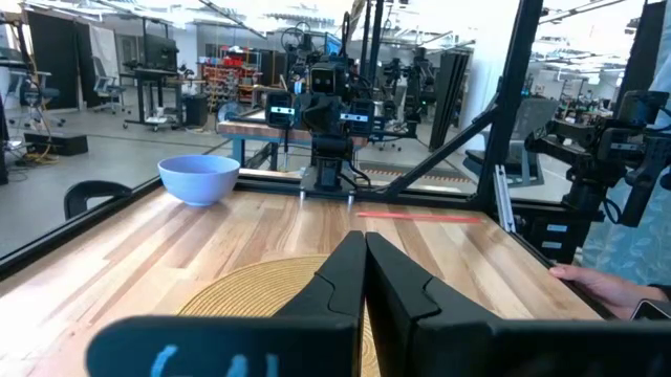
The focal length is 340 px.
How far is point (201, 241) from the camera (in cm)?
54.5
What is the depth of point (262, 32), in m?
4.719
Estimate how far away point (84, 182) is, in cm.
61.3
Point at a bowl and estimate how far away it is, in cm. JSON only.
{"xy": [199, 176], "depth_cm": 63.1}
